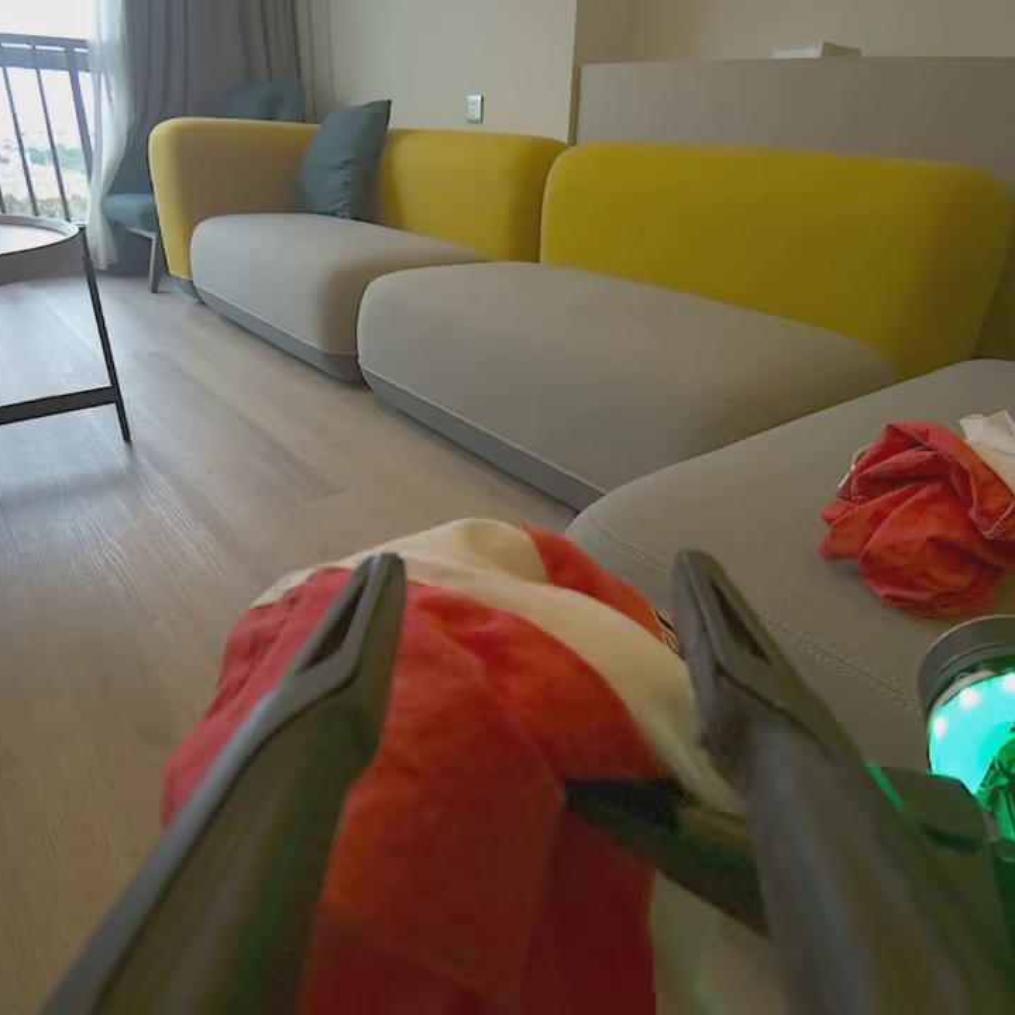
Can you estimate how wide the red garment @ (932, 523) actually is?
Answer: Roughly 5.2 inches.
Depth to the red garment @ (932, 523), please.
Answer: It's about 18.9 inches away.
